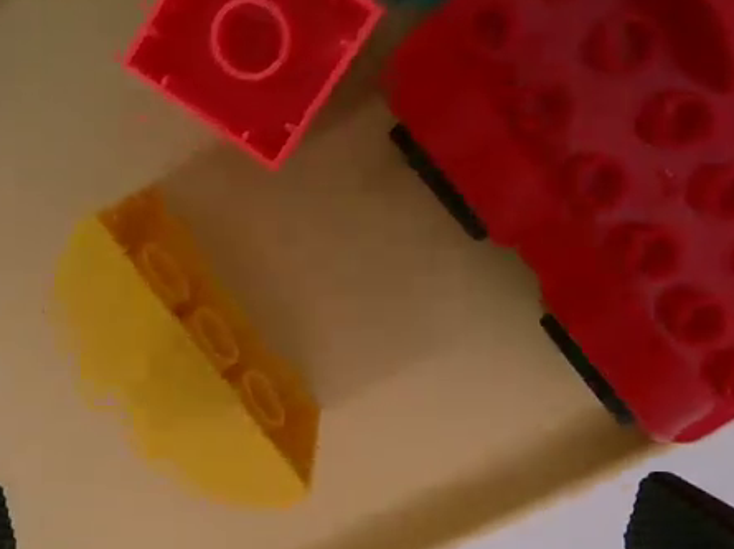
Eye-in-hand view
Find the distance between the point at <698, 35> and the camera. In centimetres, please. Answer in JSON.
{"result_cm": 10.3}
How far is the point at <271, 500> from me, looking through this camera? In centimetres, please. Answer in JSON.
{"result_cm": 11.9}
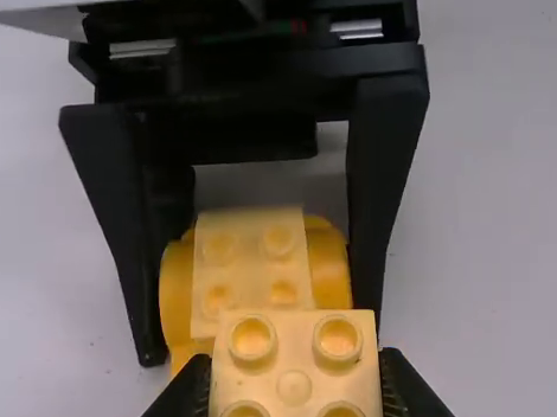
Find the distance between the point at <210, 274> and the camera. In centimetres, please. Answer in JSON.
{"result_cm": 12.5}
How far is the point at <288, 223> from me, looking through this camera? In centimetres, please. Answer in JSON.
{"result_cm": 12.9}
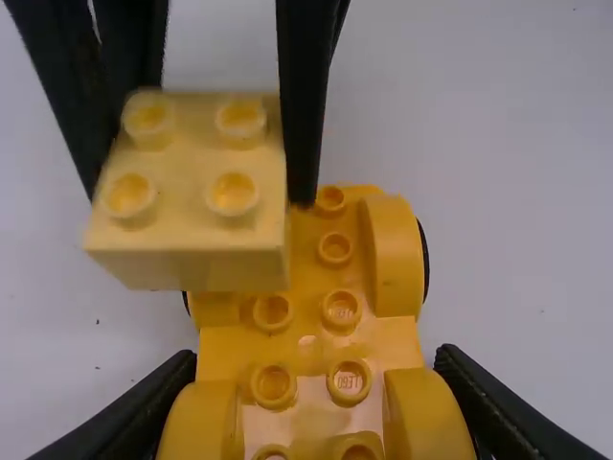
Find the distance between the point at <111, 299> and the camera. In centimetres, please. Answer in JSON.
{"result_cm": 11.3}
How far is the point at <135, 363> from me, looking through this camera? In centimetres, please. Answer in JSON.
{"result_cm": 10.3}
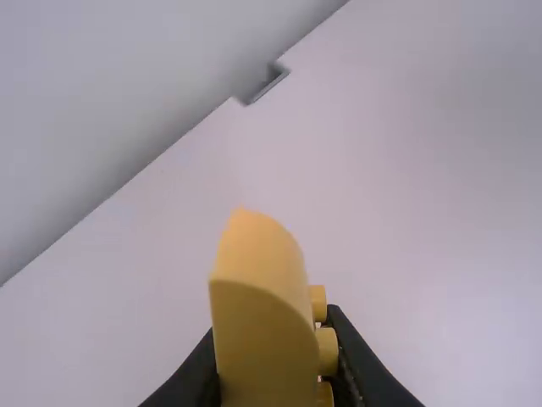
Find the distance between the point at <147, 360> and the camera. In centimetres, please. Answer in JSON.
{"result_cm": 25.9}
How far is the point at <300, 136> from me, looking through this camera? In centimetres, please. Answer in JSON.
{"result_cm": 32.2}
